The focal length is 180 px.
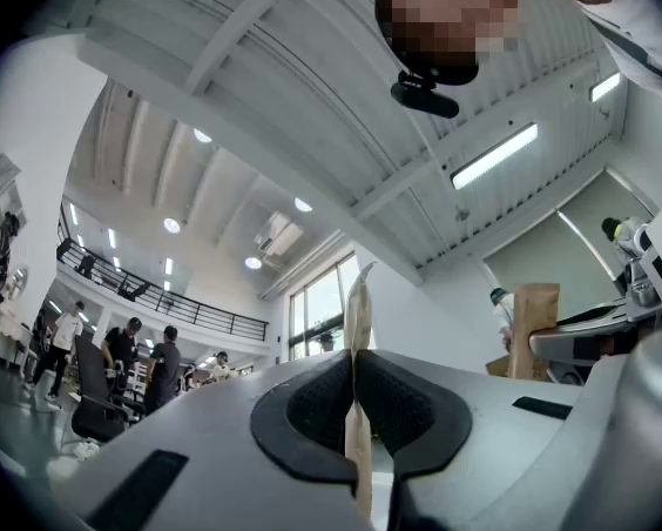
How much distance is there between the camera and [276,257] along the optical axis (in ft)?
19.787

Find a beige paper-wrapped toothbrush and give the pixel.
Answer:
(357,317)

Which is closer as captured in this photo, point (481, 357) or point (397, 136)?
point (397, 136)

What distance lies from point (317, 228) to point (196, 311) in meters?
4.410

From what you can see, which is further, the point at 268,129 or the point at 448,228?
the point at 448,228

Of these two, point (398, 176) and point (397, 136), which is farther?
point (398, 176)

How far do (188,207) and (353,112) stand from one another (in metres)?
5.906

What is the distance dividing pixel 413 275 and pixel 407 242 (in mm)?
604

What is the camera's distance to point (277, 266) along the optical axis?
6.028m

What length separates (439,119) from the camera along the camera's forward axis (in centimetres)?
113.9

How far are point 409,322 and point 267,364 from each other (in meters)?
4.575

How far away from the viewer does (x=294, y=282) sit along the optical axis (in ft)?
19.037

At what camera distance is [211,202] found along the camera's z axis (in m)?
4.716

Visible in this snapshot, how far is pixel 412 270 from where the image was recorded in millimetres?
2642

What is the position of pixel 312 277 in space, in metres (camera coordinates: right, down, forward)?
(-0.579, 0.391, 5.625)

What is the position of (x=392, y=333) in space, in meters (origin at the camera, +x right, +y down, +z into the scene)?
(1.095, 1.231, 2.972)

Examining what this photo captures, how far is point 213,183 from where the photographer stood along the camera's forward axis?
14.134ft

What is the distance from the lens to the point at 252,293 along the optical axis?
240.72 inches
